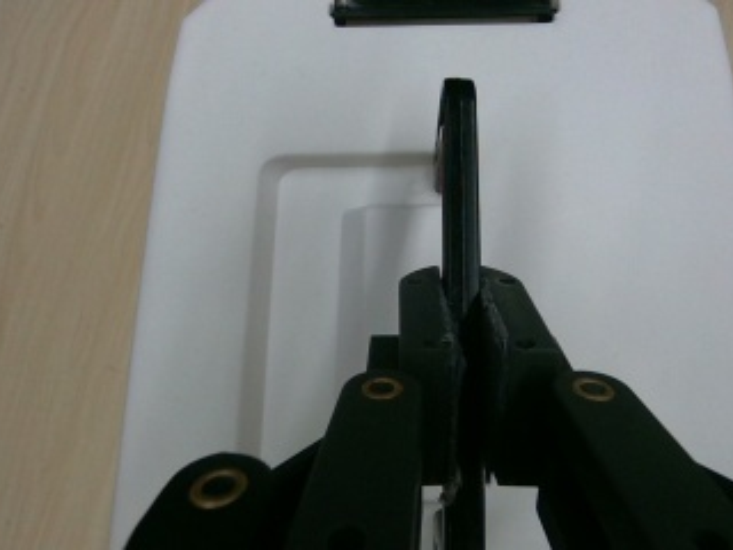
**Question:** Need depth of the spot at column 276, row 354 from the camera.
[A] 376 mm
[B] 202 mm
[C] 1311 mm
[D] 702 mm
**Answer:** B

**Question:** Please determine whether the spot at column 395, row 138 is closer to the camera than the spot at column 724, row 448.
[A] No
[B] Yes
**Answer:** A

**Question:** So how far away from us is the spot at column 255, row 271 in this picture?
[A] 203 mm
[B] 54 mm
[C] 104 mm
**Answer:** A

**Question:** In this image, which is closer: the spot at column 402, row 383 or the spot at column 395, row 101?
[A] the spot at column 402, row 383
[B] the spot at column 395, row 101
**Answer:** A

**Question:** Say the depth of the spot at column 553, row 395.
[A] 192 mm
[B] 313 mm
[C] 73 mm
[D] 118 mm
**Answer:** C

